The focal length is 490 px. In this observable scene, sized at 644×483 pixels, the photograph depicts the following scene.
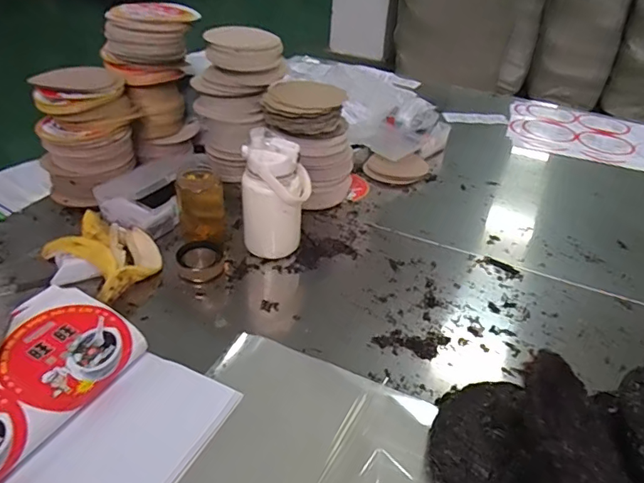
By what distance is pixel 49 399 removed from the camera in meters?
0.567

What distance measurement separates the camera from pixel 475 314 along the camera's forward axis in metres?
0.782

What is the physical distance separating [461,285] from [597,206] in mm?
486

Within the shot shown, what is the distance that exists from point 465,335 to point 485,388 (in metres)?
0.134

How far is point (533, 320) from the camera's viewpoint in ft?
2.572

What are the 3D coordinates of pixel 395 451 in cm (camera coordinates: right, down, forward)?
(8.9, 25.2, 57.7)

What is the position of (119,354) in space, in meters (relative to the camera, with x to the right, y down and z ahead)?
(-0.261, 0.145, 0.636)

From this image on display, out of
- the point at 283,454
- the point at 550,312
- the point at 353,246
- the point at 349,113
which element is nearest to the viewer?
the point at 283,454

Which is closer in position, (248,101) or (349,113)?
(248,101)

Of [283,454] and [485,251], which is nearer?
[283,454]

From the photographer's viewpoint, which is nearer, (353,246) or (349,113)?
(353,246)

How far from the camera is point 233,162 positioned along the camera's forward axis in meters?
1.034

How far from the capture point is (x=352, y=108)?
141.0 centimetres

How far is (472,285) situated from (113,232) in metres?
0.630

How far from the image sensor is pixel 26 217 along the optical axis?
2.983ft

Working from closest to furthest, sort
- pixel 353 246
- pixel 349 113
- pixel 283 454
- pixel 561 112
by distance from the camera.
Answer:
pixel 283 454, pixel 353 246, pixel 349 113, pixel 561 112

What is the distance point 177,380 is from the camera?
634 mm

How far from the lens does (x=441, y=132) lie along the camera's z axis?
1234 millimetres

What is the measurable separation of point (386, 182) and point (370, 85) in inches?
17.19

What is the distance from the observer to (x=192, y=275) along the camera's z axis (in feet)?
2.660

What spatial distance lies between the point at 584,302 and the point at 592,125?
2.887 ft

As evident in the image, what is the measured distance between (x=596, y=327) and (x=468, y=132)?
0.785 meters

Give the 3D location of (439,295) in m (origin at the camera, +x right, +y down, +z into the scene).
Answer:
(0.199, 0.092, 0.816)
